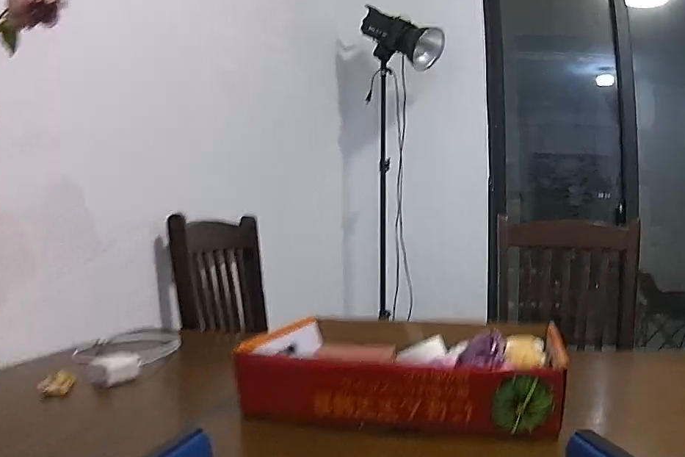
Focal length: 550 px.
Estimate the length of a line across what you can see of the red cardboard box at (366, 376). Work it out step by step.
Physical size ≈ 31.5 cm
Endpoints: (236, 373), (565, 381)
Size in the image = sqrt((565 - 236)^2 + (381 - 373)^2) = 329 px
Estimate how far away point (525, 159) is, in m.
2.192
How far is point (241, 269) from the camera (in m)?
1.392
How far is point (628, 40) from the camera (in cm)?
197.2
